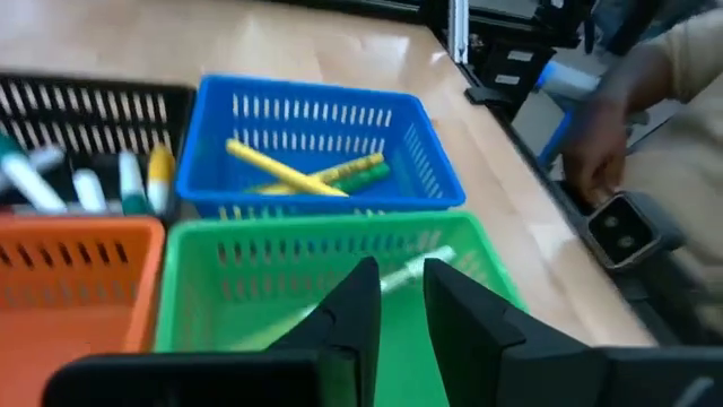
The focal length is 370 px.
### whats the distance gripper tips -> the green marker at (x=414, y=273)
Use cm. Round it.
10

